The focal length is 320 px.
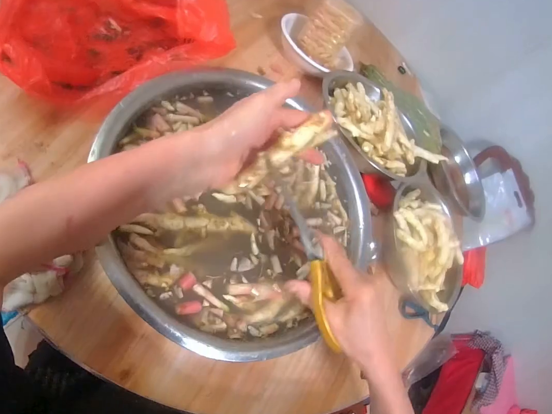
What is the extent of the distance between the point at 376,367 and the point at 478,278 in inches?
42.59

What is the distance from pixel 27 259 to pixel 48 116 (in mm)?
277

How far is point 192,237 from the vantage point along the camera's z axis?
338 mm

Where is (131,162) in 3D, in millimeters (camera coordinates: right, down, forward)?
(-118, -38, 243)

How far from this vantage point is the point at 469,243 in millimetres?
1061

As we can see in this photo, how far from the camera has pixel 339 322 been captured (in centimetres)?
30.7

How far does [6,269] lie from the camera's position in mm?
178

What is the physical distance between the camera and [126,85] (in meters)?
0.385

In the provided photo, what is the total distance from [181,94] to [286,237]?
0.735 ft

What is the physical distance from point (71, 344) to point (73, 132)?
295 mm

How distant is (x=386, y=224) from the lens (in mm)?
650

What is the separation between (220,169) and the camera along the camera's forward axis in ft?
0.908

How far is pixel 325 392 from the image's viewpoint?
457mm

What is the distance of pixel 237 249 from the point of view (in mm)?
357

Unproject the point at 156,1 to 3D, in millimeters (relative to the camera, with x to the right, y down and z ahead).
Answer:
(-153, -295, 359)

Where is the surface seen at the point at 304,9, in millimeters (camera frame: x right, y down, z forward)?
(110, -570, 803)

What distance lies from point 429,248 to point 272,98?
16.95 inches
